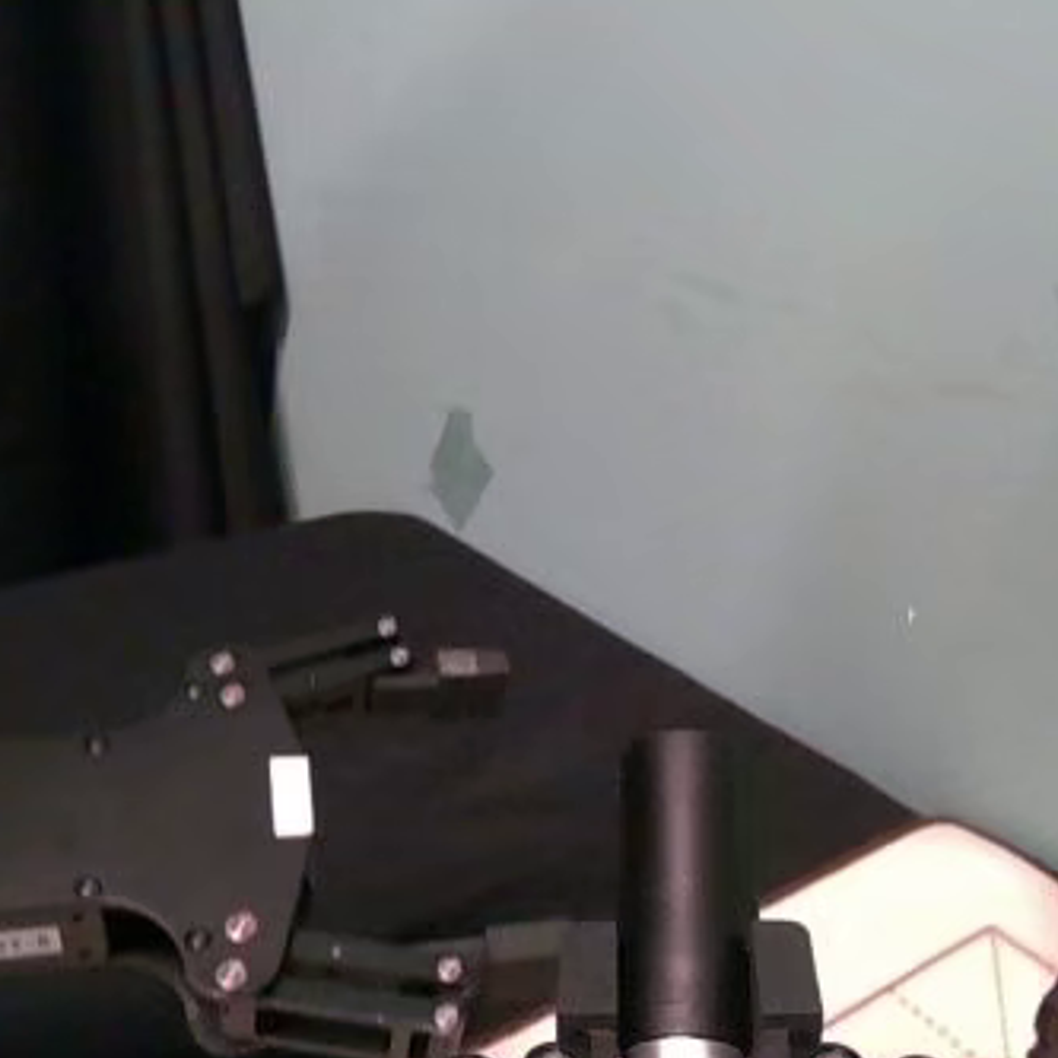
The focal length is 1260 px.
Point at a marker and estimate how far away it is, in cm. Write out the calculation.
Pixel: (675, 865)
Endpoints: (621, 972), (745, 972)
Apparent span = 745 − 621 = 124 px
Real span ≈ 1.5 cm
Depth = focal length × real span ÷ apparent span = 1260 × 1.5 ÷ 124 = 15.2 cm
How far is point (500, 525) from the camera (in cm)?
68.8
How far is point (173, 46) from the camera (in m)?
0.733
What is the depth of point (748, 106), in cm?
47.9
